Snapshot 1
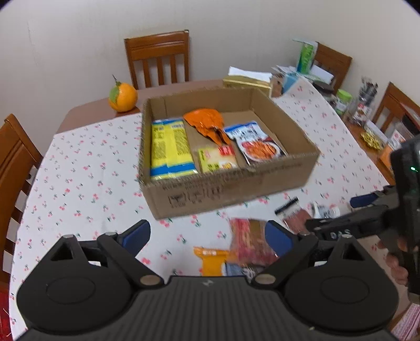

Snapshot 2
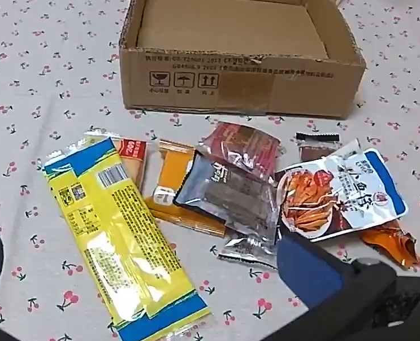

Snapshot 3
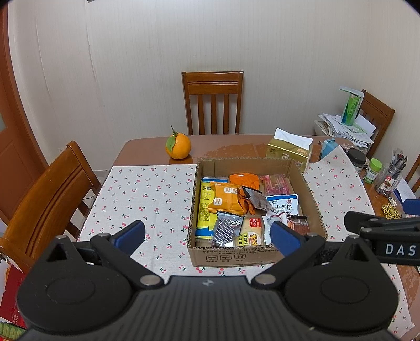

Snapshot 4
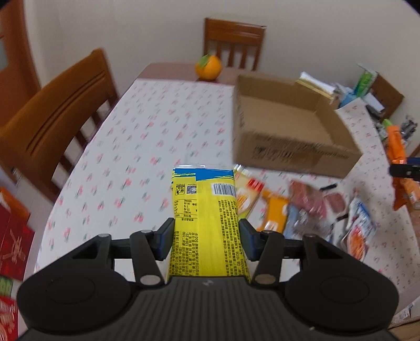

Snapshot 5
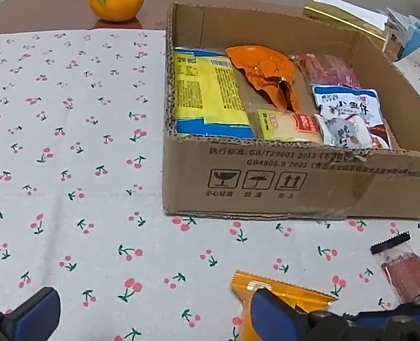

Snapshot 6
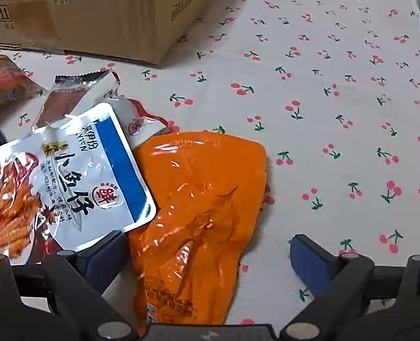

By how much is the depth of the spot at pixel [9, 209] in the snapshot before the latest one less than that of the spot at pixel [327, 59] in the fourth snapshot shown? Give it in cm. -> 78.7 cm
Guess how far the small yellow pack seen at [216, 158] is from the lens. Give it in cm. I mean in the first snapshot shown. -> About 29.9 cm
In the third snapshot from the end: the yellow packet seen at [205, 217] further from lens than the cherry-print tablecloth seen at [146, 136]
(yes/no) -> No
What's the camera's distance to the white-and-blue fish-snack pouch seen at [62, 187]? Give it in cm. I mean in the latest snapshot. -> About 15.6 cm
